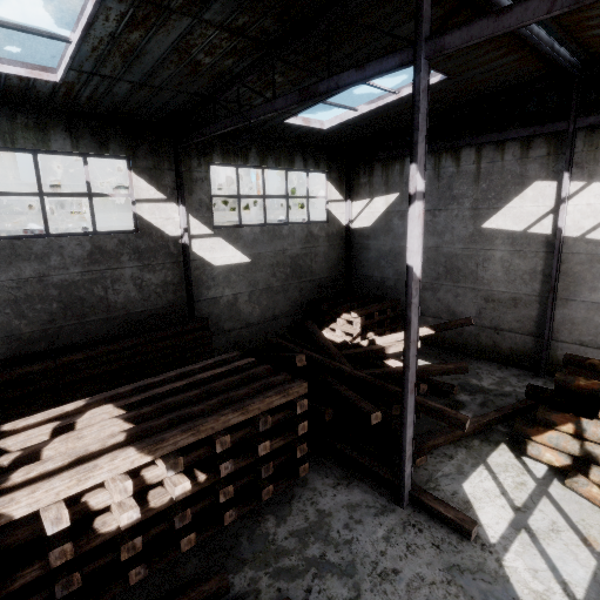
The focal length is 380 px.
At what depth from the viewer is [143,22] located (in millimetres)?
6119

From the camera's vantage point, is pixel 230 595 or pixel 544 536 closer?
pixel 230 595

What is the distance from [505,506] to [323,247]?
1120 centimetres

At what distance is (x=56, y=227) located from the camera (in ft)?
57.7

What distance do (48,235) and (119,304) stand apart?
2.50 meters

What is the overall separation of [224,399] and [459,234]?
1038 centimetres

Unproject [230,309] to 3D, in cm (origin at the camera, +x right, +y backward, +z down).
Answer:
(-248, -1322, 32)

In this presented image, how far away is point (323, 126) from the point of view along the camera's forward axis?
12.8m

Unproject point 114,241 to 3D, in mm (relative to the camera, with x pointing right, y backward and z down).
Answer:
(-5176, -10273, -1641)

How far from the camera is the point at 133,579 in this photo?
517 cm

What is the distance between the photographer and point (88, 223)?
19.3 meters

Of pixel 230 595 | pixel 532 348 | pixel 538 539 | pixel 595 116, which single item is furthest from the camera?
pixel 532 348

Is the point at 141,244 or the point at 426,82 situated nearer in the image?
the point at 426,82

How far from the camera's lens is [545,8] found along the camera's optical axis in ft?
13.7

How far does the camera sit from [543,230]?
11420 millimetres

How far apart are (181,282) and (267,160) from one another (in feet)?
17.6

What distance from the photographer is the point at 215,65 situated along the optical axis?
25.5 ft

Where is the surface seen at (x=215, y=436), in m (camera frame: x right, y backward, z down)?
(-1.34, -5.89, 2.14)

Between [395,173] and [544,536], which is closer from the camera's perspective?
[544,536]

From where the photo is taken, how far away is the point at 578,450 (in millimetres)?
7292

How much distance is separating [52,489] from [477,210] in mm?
13194

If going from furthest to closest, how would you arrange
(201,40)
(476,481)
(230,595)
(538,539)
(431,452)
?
1. (431,452)
2. (476,481)
3. (201,40)
4. (538,539)
5. (230,595)

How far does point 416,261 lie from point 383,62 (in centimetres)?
303
